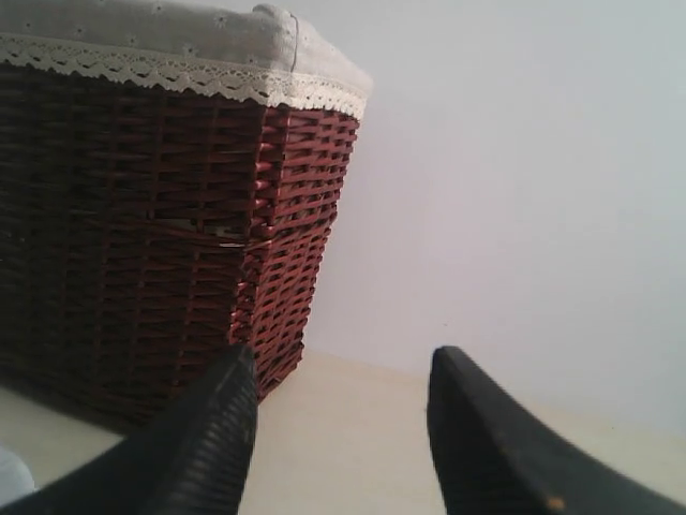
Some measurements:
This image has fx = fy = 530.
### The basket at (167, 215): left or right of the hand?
left

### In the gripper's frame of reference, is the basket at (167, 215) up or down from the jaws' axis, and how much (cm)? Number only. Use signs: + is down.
6

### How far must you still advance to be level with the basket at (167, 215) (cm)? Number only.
29

